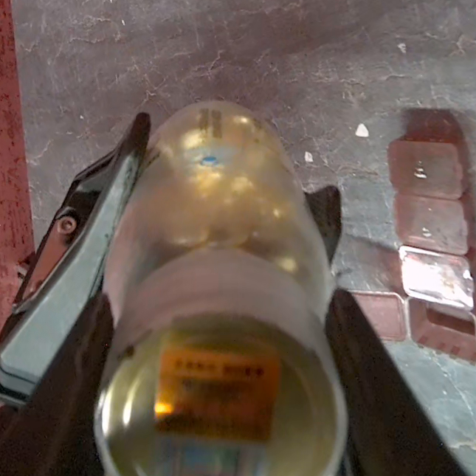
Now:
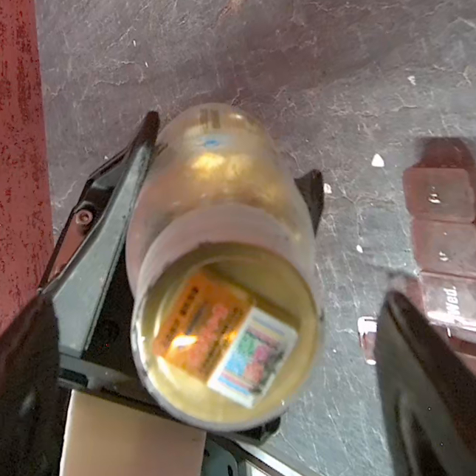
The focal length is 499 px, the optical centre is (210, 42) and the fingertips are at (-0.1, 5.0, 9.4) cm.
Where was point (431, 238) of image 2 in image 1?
[415, 213]
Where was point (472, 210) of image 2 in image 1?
[459, 187]
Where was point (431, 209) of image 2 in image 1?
[416, 184]
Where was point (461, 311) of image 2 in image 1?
[442, 286]
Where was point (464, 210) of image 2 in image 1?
[451, 186]
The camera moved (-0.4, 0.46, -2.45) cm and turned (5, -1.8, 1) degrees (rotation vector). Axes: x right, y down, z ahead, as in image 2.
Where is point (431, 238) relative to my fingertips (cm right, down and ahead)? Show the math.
In image 1: (415, 213)
Lens distortion: small, but non-square pixels can throw off triangulation
Depth ≈ 29.5 cm
Right of the camera ≈ 13.1 cm
Down from the camera ≈ 10.9 cm
Offset = (right, down, depth) - fingertips = (13.1, 10.9, 29.5) - (-0.1, 5.0, 9.4) = (13.2, 5.9, 20.1) cm
Between the fingers? no
